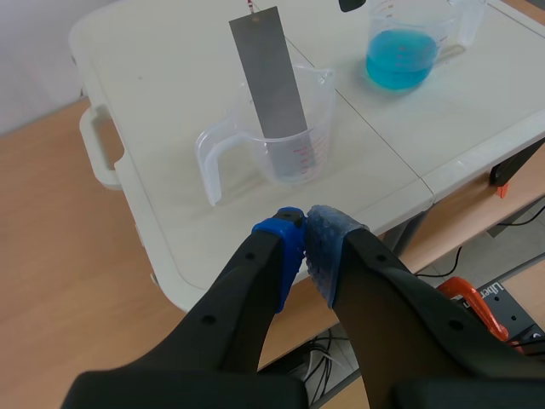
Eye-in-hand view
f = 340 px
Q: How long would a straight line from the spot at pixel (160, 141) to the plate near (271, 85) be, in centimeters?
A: 15.9
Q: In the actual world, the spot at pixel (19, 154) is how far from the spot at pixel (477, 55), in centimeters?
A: 83.8
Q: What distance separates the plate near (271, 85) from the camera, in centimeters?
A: 30.7
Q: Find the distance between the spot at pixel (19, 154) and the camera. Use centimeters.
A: 69.5
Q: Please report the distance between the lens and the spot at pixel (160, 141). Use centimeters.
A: 39.2
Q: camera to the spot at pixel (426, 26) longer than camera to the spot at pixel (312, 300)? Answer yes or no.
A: no
